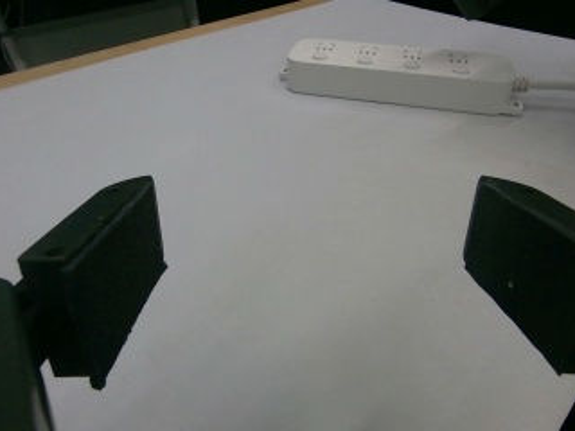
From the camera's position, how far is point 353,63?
35.5cm

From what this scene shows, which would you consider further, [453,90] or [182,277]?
[453,90]

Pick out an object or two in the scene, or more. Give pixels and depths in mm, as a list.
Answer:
- white power strip (401,72): 341 mm

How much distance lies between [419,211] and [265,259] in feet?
0.346

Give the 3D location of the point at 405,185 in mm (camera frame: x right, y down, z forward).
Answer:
(82, -21, 270)

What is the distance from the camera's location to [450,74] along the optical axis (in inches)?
13.19

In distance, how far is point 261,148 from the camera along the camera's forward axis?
0.307m

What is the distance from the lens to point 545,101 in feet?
1.203

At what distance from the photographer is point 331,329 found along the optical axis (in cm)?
18.6

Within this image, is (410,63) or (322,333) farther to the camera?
(410,63)

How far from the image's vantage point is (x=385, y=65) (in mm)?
353

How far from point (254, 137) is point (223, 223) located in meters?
0.105

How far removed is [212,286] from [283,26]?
0.456m

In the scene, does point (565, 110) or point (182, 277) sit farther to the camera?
point (565, 110)

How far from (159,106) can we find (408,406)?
1.049 feet

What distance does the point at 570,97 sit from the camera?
1.225 ft

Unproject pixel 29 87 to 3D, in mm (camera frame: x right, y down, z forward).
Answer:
(-266, -133, 397)

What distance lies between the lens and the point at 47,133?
0.327m
